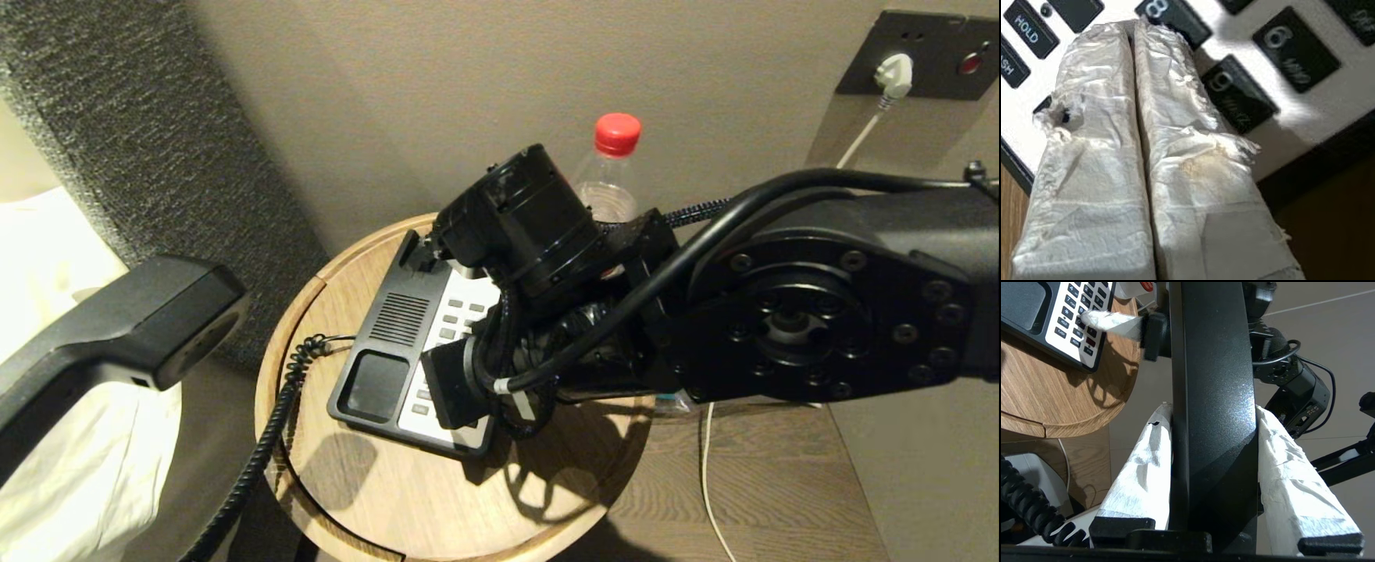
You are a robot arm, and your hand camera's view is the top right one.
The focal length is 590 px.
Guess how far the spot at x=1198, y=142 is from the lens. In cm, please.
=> Somewhere near 8.9 centimeters.
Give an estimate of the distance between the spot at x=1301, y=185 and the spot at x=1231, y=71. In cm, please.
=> Roughly 2.8 centimeters.
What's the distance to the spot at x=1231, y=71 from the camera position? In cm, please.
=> It's about 12.4 centimeters away.
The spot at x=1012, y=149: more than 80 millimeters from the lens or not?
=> Yep
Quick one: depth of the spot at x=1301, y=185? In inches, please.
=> Roughly 5.1 inches.
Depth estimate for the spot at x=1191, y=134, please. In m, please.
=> The depth is 0.090 meters.
